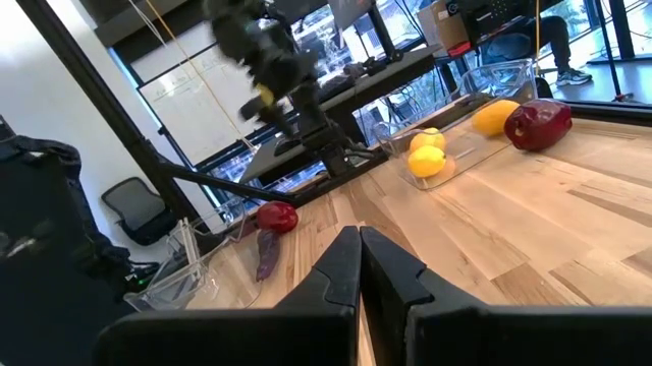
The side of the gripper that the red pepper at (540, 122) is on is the right.
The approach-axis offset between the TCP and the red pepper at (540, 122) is 0.35 m.
